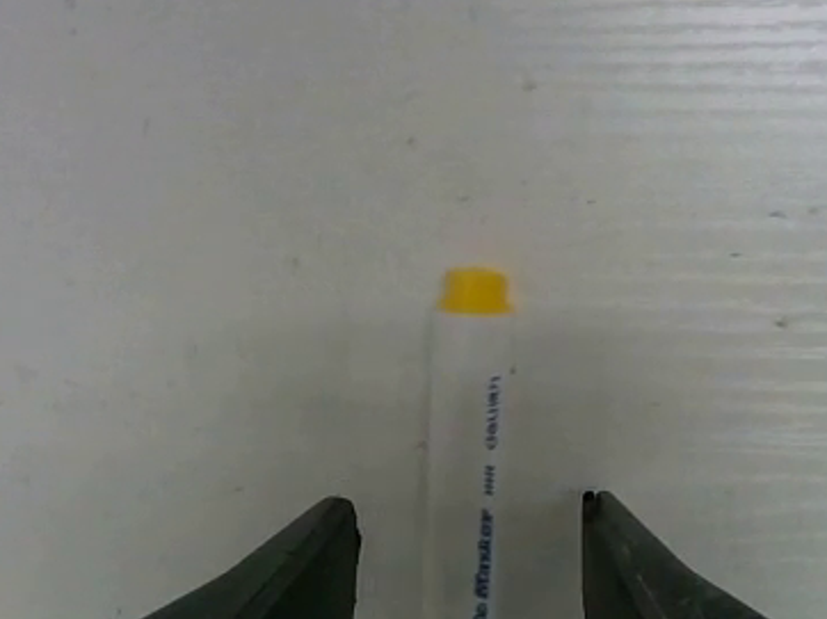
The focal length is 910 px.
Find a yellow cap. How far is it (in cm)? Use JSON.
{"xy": [474, 288], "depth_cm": 15.1}
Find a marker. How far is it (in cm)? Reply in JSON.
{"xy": [462, 480], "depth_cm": 15.8}
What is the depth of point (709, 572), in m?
0.155
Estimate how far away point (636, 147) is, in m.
0.144
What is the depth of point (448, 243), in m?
0.151
